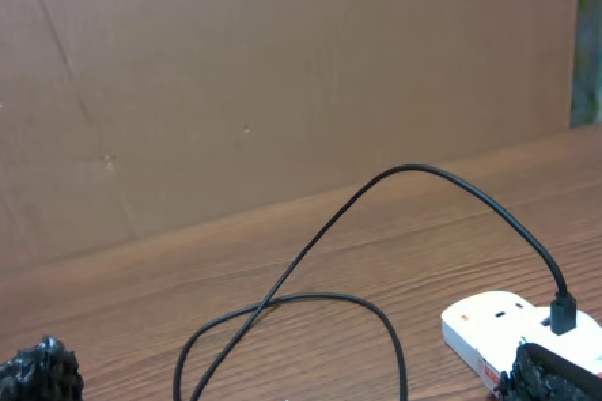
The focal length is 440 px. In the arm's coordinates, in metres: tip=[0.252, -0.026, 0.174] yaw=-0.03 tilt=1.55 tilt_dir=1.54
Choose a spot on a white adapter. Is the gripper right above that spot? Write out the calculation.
White adapter: pixel (491, 321)
Spot straight below the gripper: below the picture
Offset right in the picture ≈ 0.102 m
Offset up in the picture ≈ 0.172 m
Picture right, in the arm's axes = (cos(yaw), sin(yaw)) = (cos(-0.03), sin(-0.03)) = (1.000, -0.030)
Picture up, in the arm's axes = (-sin(yaw), cos(yaw)) = (0.030, 1.000)
Move = offset right * picture right + offset up * picture up = 0.102 * (1.000, -0.030) + 0.172 * (0.030, 1.000) = (0.107, 0.169) m
Target = tip + move = (0.252, -0.026) + (0.107, 0.169) = (0.359, 0.143) m
Length of the move = sqrt(0.107^2 + 0.169^2) = 0.200 m
Lined up (within 0.02 m)? 0.200 >= 0.02, so no
